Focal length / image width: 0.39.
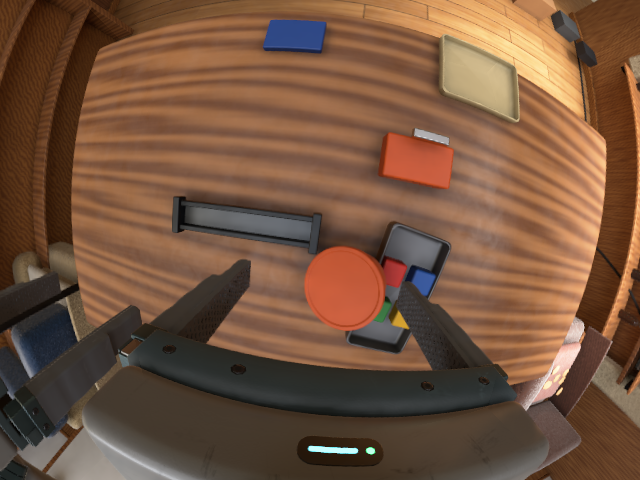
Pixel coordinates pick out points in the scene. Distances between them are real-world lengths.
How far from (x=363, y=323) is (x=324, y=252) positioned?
0.331 ft

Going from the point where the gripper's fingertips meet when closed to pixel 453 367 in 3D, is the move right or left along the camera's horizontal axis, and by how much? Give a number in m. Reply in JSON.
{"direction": "right", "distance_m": 0.062}

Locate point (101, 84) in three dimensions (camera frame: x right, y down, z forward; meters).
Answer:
(-0.463, -0.329, 0.301)

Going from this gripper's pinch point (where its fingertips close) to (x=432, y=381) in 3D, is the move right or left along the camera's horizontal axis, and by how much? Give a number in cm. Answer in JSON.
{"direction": "right", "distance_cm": 3.2}

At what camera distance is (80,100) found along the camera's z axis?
0.865 meters

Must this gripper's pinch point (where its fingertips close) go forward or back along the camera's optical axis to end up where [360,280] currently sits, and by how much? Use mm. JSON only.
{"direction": "forward", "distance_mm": 85}

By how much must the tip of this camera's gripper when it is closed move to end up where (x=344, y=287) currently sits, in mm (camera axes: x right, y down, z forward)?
(26, 21, 96)

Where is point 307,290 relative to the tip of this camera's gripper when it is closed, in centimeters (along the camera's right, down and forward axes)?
(-2.1, 2.9, 11.9)

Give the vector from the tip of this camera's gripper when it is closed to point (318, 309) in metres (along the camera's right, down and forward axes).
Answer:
(-0.007, 0.054, 0.114)

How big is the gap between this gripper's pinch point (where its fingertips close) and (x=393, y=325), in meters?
0.205

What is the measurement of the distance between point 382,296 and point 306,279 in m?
0.104

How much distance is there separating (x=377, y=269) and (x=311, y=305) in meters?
0.104

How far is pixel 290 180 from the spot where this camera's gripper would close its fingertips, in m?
0.189

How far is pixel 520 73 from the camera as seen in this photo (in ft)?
3.096

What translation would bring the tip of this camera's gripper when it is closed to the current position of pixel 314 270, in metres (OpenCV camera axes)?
(-0.012, 0.002, 0.115)

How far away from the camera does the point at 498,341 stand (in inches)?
15.50

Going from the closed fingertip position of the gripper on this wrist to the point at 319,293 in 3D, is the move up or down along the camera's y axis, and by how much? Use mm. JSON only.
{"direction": "down", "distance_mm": 32}

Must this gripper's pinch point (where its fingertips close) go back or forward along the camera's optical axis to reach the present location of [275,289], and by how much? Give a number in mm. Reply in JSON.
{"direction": "forward", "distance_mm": 171}

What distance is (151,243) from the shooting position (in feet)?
1.202

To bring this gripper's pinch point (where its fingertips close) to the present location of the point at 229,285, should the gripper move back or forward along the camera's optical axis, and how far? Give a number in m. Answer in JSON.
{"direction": "back", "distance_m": 0.052}
